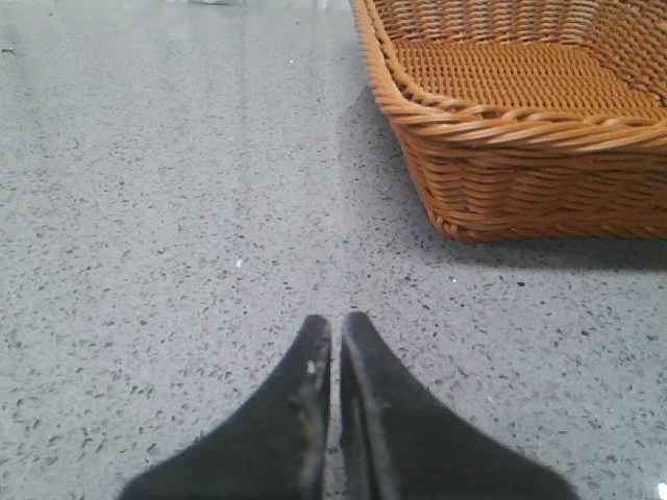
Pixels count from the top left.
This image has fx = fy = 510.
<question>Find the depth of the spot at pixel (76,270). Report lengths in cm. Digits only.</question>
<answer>20.2</answer>
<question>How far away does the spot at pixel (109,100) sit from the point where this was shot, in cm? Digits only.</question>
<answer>34.5</answer>
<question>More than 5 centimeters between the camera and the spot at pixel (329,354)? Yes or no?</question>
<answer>yes</answer>
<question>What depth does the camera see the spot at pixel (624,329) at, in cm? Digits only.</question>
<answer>18.5</answer>
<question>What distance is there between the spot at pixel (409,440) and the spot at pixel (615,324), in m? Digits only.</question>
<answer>0.154</answer>
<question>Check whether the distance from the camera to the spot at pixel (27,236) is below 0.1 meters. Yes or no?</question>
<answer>no</answer>
